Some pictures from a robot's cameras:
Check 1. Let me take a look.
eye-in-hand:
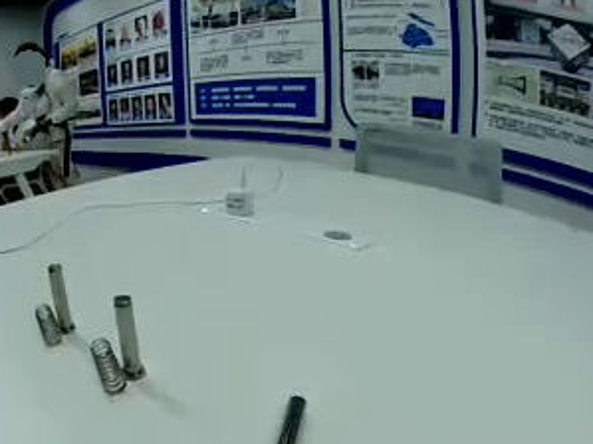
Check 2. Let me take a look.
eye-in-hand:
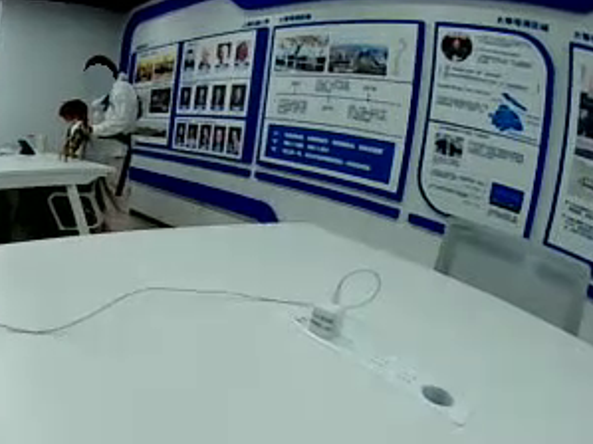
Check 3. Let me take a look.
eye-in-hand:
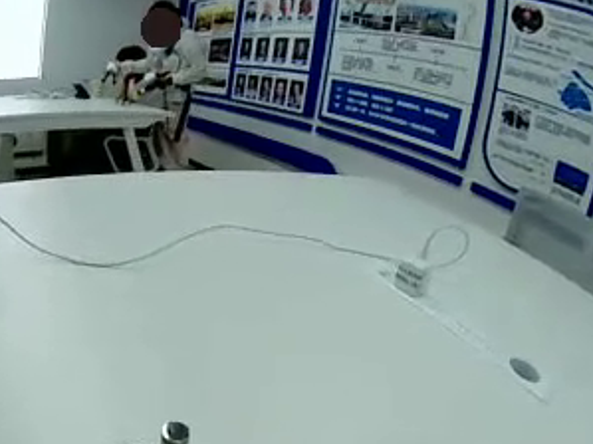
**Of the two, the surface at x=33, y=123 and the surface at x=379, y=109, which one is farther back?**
That would be the surface at x=379, y=109.

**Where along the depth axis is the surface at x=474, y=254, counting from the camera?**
I'd say 74.0 cm.

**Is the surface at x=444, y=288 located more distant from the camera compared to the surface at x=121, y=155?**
No

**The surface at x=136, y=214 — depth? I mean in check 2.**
The depth is 441.1 cm.

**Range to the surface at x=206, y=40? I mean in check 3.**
The surface at x=206, y=40 sits about 407.1 cm away.

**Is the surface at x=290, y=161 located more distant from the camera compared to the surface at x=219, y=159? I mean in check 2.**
No

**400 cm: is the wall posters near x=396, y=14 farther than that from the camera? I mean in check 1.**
No

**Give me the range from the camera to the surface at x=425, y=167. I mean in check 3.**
Somewhere near 241.5 cm.

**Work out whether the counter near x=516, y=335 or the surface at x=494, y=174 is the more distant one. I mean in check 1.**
Probably the surface at x=494, y=174.

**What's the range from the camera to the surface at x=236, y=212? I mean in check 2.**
332.6 cm, roughly.

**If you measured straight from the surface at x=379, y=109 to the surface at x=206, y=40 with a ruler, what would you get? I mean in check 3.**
About 235.1 cm apart.

